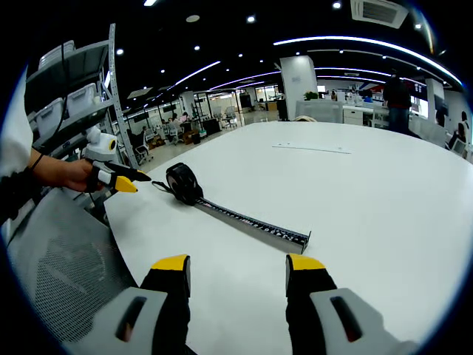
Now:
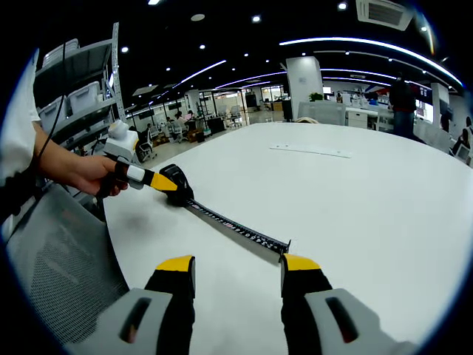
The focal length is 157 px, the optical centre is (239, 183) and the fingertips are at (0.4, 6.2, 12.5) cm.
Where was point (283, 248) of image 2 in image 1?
[304, 239]
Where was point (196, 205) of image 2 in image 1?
[207, 203]
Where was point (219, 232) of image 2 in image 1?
[235, 229]
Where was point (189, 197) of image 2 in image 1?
[198, 196]
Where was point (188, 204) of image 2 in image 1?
[197, 203]
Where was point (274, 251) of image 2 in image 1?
[296, 243]
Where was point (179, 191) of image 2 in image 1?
[187, 190]
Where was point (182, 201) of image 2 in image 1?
[190, 200]
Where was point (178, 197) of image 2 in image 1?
[186, 197]
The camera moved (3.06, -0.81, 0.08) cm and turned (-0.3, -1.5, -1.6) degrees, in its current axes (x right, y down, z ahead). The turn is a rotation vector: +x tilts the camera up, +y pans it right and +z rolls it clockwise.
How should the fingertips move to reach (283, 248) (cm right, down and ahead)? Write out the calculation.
Same point in image 1: (304, 239)
Lens distortion: too large to triangulate
Depth ≈ 17.8 cm
Right of the camera ≈ 5.6 cm
Down from the camera ≈ 8.1 cm
From the fingertips = (right, down, depth) − fingertips = (5.6, 8.1, 17.8) − (0.4, 6.2, 12.5) = (5.2, 1.9, 5.3) cm
Between the fingers? no
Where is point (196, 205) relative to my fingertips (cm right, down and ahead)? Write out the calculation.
Same point in image 1: (207, 203)
Lens distortion: small
Without the rotation = (207, 203) rotated by (0.3, 1.5, 1.6) degrees = (211, 201)
Parallax in x = 211 − 196 = 15 px
Pixels from centre = 211 − 239 = -28 px
Depth = (focal length × move right − pixels from centre × move ahead) / parallax = (157 × 3.06 − (-28) × 0.08) / 15 = (480.42 − (-2.24)) / 15 = 482.66 / 15 = 32.2 cm
Right of the camera ≈ -9.1 cm
Down from the camera ≈ 4.7 cm
From the fingertips = (right, down, depth) − fingertips = (-9.1, 4.7, 32.2) − (0.4, 6.2, 12.5) = (-9.5, -1.5, 19.7) cm
Between the fingers? no
